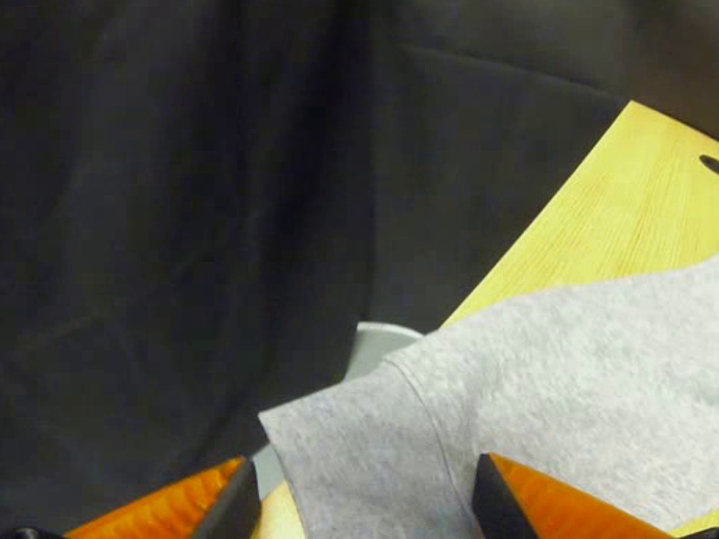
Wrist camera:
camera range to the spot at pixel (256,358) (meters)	0.635
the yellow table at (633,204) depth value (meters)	0.314
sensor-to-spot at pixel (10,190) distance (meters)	0.260
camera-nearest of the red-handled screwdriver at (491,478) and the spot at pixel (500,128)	not in this picture
